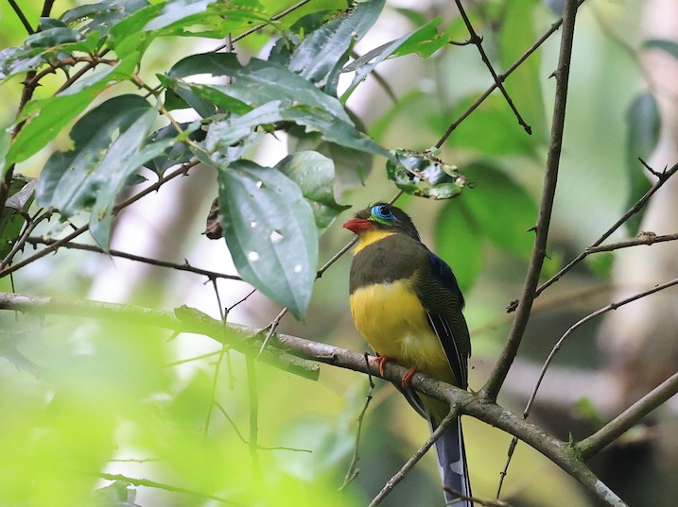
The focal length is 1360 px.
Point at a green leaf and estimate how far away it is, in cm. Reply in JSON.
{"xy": [255, 81], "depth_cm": 98.1}
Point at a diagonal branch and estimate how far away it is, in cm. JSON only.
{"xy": [286, 359], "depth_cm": 133.2}
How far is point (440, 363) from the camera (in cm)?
184.5
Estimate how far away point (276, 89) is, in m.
0.966
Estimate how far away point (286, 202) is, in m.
0.920
